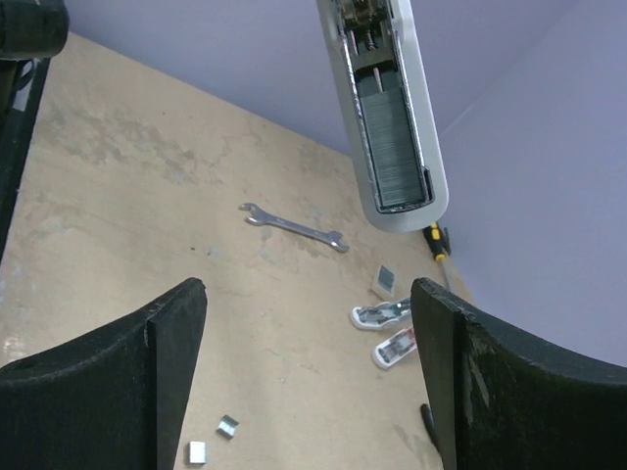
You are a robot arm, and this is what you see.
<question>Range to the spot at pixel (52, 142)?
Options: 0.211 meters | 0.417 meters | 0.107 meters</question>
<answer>0.417 meters</answer>
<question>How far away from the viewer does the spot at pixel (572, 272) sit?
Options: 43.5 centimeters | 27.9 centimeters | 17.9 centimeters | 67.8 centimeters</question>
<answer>67.8 centimeters</answer>
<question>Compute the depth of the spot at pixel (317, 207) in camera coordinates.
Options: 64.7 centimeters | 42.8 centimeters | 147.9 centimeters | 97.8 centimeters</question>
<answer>64.7 centimeters</answer>
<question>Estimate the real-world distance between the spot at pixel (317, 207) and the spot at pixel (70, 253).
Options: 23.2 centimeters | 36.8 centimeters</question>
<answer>36.8 centimeters</answer>
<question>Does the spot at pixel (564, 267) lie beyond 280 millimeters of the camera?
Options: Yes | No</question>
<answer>Yes</answer>
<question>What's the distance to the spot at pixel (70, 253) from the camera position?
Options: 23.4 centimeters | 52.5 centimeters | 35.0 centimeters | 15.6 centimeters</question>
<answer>35.0 centimeters</answer>
